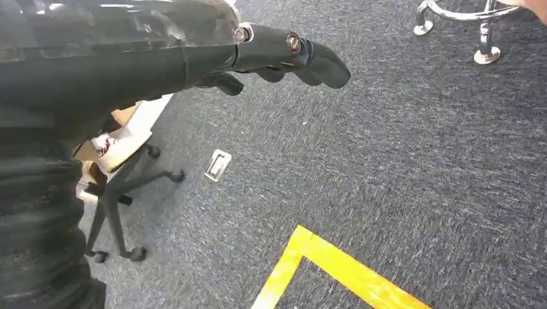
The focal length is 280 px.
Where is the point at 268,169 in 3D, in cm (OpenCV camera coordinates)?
(-2.7, 4.0, 80.0)

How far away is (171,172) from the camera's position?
108.8 cm

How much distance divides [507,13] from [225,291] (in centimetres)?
85.6

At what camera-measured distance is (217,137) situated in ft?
3.374

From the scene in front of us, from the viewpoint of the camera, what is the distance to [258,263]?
2.251ft

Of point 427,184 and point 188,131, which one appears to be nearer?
point 427,184

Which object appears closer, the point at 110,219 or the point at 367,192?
the point at 367,192

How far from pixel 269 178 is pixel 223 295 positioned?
326mm

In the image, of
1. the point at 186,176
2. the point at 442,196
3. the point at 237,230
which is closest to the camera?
the point at 442,196

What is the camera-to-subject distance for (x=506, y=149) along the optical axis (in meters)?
0.482

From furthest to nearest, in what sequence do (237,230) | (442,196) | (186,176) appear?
(186,176)
(237,230)
(442,196)

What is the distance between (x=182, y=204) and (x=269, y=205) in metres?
0.412

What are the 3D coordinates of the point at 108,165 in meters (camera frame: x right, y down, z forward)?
(-0.718, 0.042, 1.159)

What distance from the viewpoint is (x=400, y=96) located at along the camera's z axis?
0.645 metres

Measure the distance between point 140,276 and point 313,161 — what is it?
742mm

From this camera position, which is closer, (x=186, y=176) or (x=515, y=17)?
(x=515, y=17)

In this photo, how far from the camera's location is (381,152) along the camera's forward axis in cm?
61.4

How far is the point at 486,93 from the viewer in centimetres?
54.0

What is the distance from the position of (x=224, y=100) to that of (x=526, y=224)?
3.170 feet

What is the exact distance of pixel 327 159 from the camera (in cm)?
68.9

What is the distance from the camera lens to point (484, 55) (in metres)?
0.569

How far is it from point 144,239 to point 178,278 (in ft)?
0.949

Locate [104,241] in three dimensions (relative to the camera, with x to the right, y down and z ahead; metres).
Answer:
(-0.781, 0.386, 1.229)
